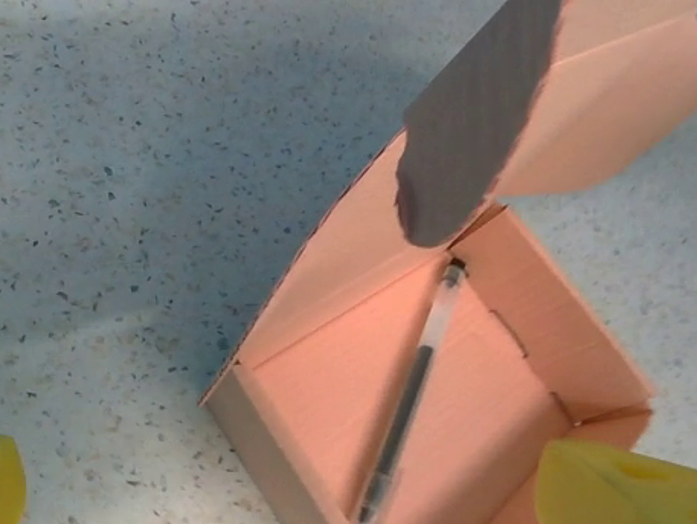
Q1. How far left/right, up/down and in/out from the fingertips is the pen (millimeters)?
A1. Right 38 millimeters; down 105 millimeters; forward 92 millimeters

